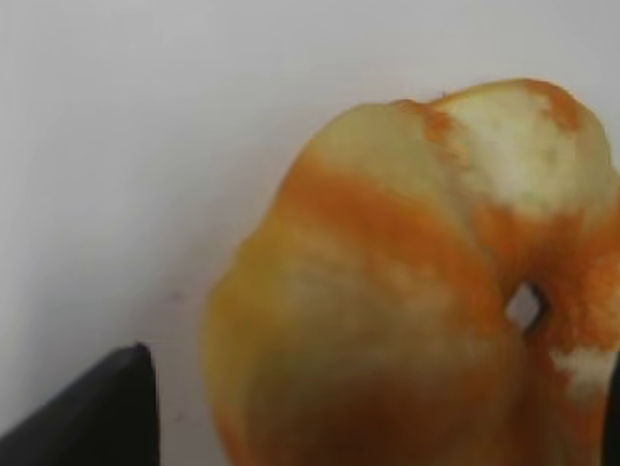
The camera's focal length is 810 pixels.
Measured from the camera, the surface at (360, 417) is 115 millimetres away.
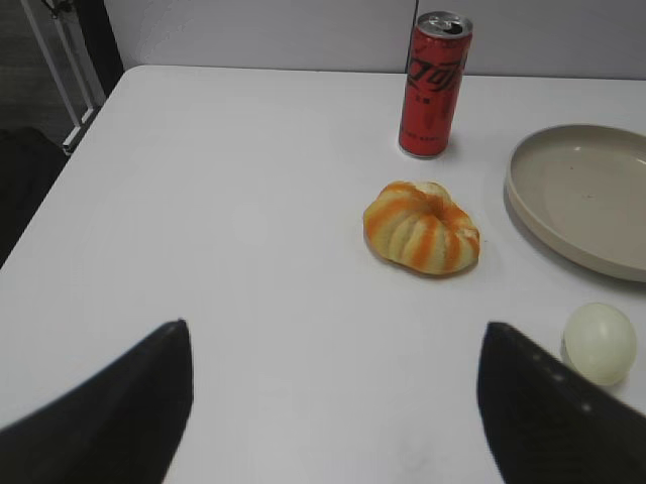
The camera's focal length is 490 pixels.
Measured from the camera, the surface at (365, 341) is 397 millimetres away.
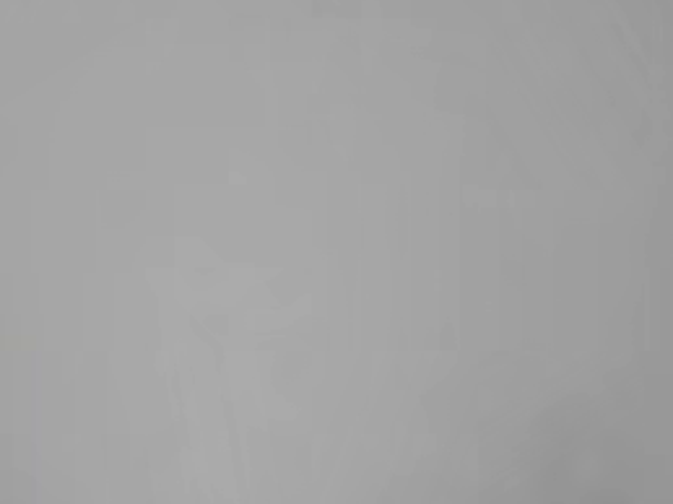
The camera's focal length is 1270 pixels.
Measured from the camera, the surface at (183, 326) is 344 millimetres away.
